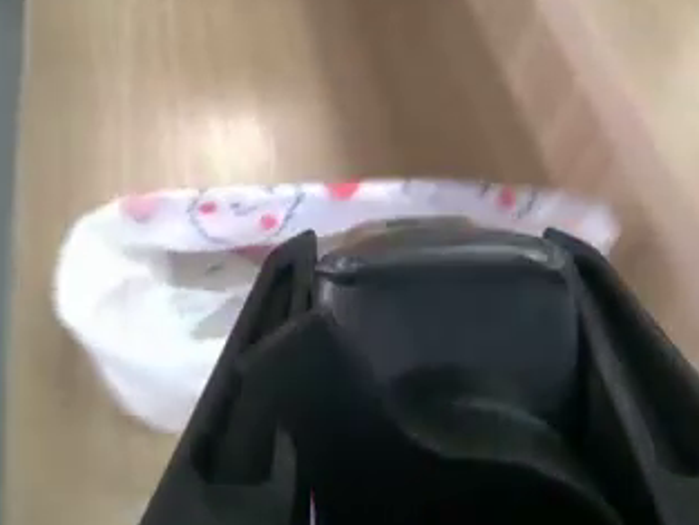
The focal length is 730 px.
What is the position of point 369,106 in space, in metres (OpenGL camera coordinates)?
(0.020, 0.158, -0.741)

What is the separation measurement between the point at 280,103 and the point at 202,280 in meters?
0.245

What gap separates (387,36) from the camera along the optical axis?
0.820 meters

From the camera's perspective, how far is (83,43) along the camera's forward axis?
681 mm

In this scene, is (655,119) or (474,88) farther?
(474,88)

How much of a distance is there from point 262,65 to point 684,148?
0.449 metres

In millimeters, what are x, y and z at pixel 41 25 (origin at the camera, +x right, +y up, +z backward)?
(-281, 216, -674)

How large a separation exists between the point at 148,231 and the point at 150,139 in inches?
6.29

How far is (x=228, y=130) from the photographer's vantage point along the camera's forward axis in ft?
2.191

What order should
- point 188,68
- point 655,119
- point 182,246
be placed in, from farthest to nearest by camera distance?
1. point 188,68
2. point 182,246
3. point 655,119

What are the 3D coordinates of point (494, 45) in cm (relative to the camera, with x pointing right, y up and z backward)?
(16.4, 24.4, -82.5)

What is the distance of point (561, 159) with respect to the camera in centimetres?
70.3

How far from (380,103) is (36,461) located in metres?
0.470

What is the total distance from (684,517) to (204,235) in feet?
1.524

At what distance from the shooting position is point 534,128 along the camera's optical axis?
2.459ft

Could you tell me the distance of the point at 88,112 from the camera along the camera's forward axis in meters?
0.634

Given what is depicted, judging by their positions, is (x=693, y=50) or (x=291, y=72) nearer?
(x=693, y=50)

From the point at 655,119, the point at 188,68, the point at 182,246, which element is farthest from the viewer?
the point at 188,68

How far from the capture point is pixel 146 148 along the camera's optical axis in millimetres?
629

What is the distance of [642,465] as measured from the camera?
0.077 metres

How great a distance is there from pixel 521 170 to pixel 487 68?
15.5 cm

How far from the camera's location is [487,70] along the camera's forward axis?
833mm
